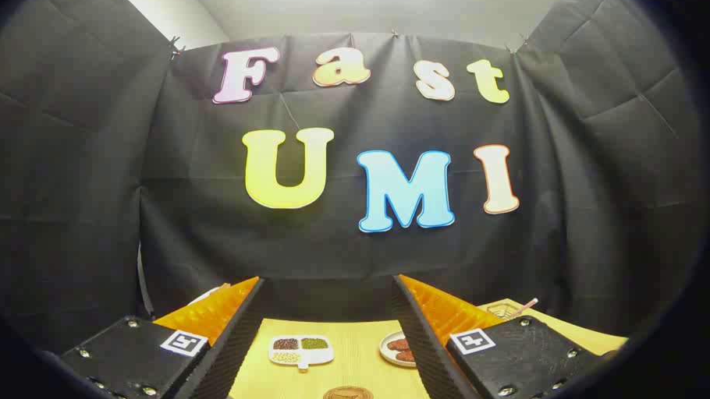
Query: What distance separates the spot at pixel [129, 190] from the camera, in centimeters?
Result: 68.3 cm
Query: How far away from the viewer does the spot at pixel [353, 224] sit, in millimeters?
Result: 826 mm
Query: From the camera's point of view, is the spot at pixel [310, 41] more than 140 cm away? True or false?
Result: false
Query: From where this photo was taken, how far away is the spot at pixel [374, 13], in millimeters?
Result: 1661 mm
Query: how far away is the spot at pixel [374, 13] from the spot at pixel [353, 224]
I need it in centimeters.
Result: 212.3 cm
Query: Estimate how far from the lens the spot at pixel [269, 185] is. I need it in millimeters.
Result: 809 mm
